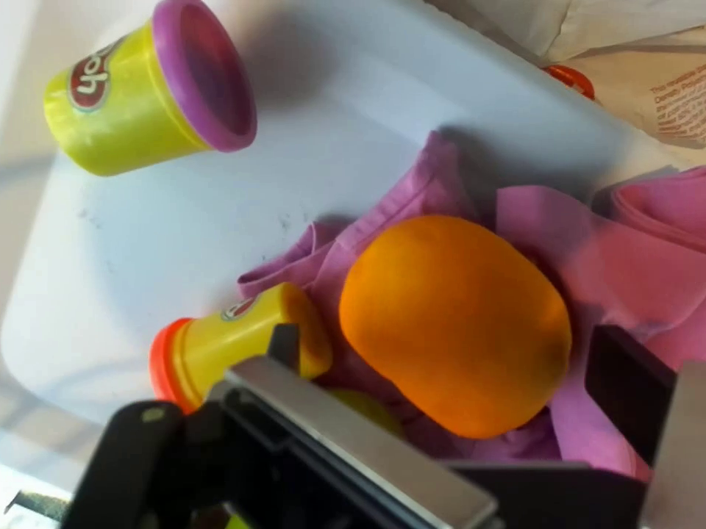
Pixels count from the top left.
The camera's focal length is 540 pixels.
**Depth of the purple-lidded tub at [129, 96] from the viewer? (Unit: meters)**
0.161m

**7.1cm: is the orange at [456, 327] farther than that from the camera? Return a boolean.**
true

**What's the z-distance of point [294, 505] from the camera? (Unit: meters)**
0.096m

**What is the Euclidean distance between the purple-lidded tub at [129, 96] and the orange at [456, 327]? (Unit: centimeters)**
11.8cm

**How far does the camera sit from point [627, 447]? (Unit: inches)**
7.0in

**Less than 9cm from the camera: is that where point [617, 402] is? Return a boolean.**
false

